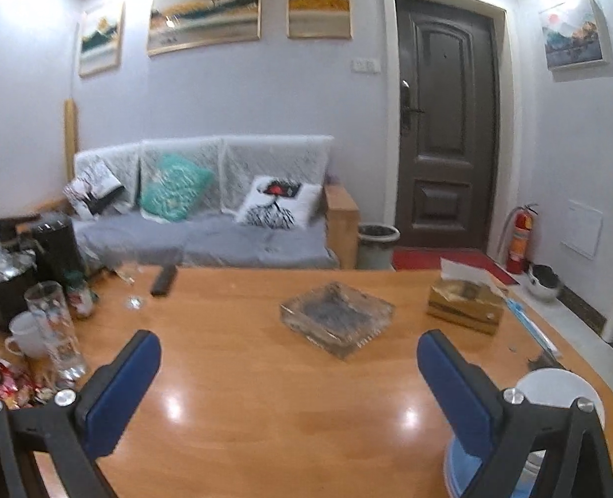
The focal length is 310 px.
[INFO] the point at (543, 220) camera range: 5.3 feet
[INFO] the sofa seen at (202, 225) camera range: 4.9 feet
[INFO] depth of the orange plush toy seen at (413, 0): not in view
